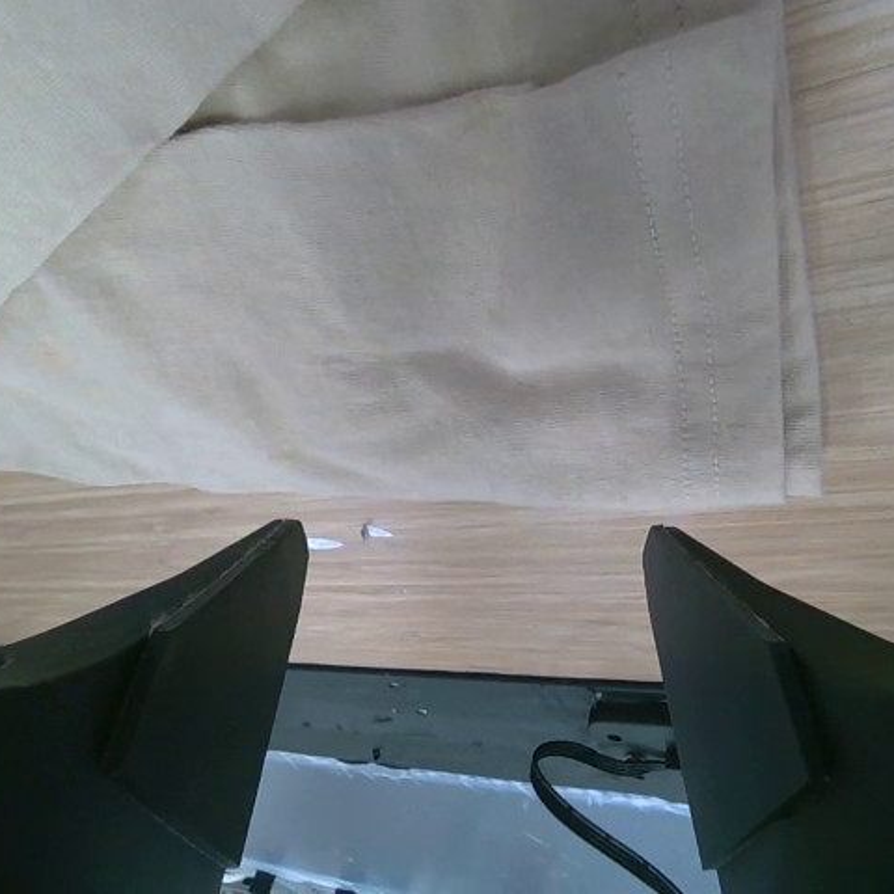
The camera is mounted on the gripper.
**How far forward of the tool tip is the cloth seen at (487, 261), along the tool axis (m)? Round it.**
~0.05 m

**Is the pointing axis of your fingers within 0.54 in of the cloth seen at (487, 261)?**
no

